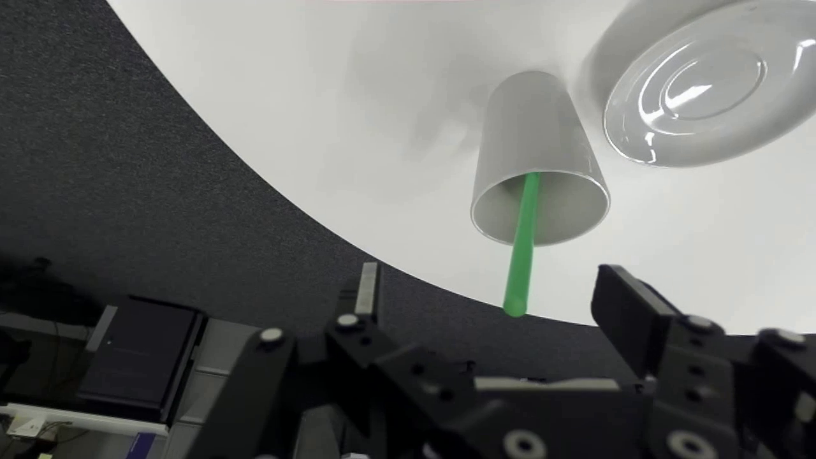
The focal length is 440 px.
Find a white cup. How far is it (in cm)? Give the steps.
Position in the image: (533, 136)
Endpoints: (474, 184), (587, 139)
Size in the image = √((587 − 474)² + (184 − 139)²) = 122 px
Real size ≈ 7.6 cm
Distance from the camera = focal length × real size / size in the image = 440 × 7.6 / 122 = 27.4 cm
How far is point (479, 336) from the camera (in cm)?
283.9
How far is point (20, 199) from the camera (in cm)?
190.9
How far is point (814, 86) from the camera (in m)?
0.291
